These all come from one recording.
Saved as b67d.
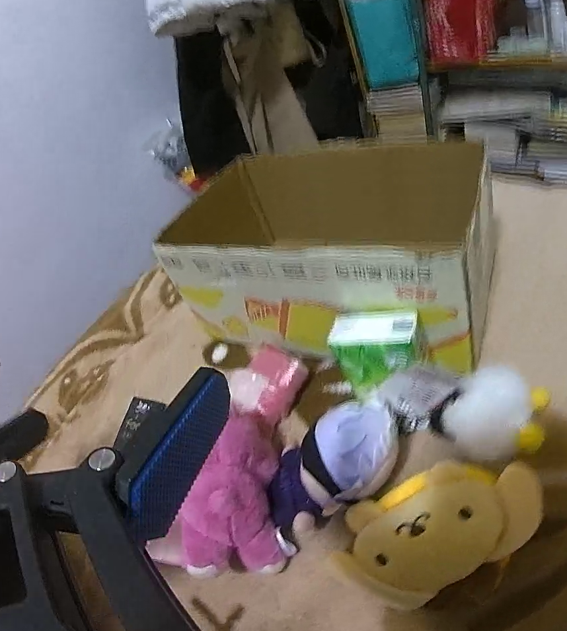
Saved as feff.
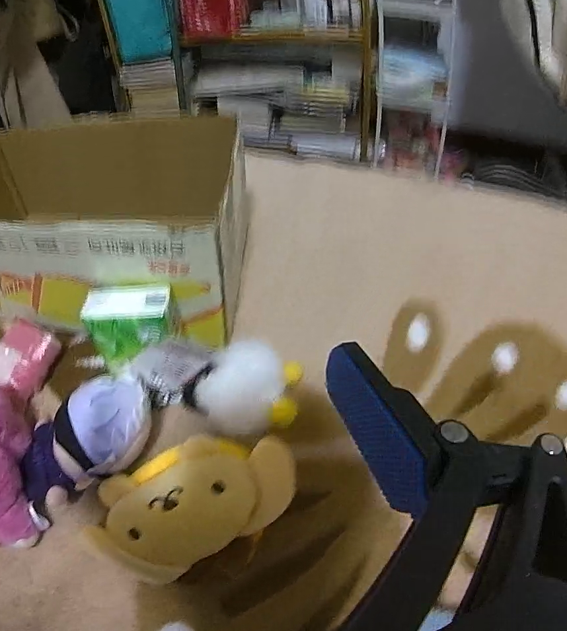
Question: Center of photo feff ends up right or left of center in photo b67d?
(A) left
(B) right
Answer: B

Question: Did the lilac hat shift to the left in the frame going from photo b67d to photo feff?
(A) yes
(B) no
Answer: A

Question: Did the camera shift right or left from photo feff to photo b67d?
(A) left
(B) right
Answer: A

